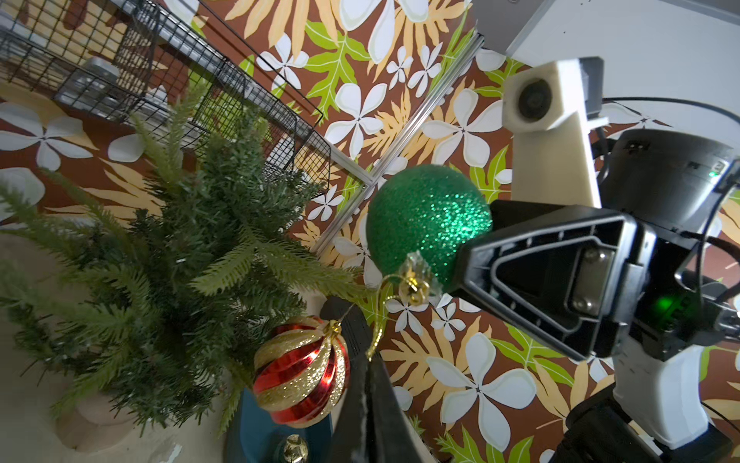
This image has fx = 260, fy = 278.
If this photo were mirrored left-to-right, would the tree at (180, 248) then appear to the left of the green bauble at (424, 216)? No.
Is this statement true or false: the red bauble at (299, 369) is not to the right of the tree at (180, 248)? False.
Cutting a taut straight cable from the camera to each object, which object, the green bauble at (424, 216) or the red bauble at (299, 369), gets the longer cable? The red bauble.
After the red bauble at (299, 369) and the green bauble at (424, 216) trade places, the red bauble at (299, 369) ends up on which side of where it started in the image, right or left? Right.
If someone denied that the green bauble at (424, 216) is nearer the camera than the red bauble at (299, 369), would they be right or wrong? Wrong.
